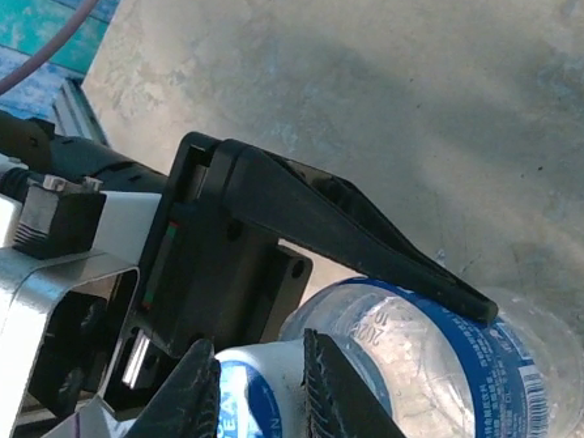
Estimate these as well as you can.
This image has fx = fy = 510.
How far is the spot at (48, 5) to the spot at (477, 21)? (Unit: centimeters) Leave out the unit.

56.0

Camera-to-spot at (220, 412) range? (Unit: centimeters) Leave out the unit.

10.4

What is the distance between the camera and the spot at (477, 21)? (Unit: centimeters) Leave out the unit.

26.3

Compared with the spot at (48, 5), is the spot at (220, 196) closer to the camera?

Yes.

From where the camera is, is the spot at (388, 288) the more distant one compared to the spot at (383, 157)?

No.

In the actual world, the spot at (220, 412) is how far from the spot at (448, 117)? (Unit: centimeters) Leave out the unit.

20.9

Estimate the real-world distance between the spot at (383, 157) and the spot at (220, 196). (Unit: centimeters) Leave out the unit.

15.6

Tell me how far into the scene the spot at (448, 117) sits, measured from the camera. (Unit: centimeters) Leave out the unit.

26.6

